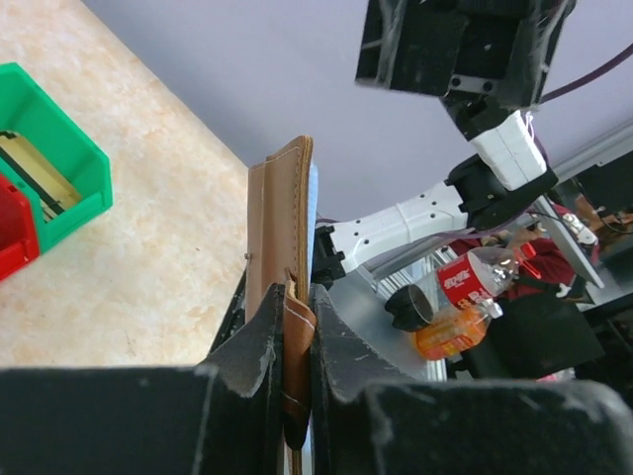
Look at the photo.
(1) Which is nearer to the camera, would you say: the spot at pixel (x=27, y=161) or the spot at pixel (x=205, y=326)?
Solution: spot at pixel (x=27, y=161)
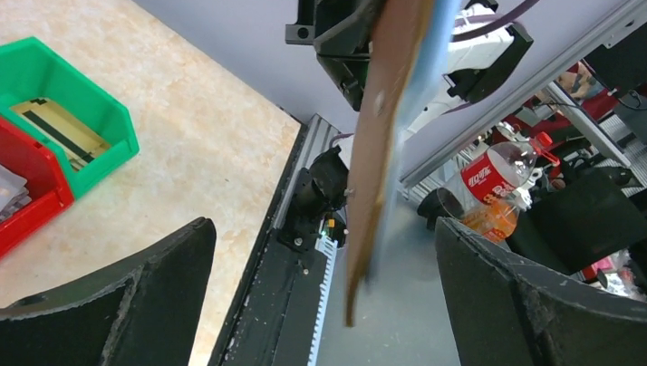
(2) Which is nearer to the camera, would you say: the spot at pixel (x=385, y=296) or the spot at pixel (x=57, y=311)?
Solution: spot at pixel (x=57, y=311)
